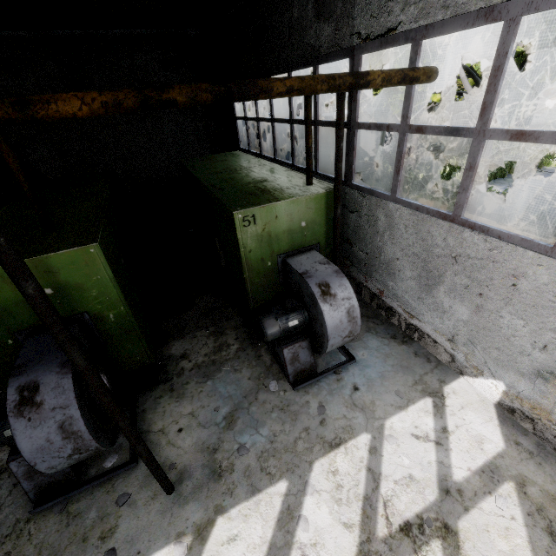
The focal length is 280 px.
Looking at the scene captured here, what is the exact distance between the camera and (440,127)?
159 inches

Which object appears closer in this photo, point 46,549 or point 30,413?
point 30,413

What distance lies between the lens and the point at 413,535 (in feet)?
10.8

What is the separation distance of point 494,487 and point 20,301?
6674 mm

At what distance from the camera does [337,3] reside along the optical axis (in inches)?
198

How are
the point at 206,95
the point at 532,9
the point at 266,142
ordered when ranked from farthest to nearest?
the point at 266,142 → the point at 532,9 → the point at 206,95

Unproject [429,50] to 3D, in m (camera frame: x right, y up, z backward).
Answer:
(4.02, 6.02, -7.36)

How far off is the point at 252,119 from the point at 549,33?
32.2 m

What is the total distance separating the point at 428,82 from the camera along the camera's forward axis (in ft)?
8.36

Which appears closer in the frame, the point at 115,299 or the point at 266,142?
the point at 115,299

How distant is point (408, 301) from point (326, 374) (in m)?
2.23

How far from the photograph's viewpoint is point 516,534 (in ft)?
10.5

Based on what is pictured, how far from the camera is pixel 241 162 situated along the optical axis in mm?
7703

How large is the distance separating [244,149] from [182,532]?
12.1 metres

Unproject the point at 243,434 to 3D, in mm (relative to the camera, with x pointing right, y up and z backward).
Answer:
(-546, -2496, -4426)

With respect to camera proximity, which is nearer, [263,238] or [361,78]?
[361,78]

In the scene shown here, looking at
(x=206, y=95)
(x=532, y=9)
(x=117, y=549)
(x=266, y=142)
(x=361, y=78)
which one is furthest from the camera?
(x=266, y=142)

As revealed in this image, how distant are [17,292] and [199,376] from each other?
3128mm

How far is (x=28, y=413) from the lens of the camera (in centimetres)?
313

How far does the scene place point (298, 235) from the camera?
16.7 ft

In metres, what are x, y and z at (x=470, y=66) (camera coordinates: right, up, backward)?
(6.17, 6.78, -8.91)

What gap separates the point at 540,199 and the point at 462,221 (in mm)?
11623

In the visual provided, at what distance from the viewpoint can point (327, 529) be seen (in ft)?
11.1
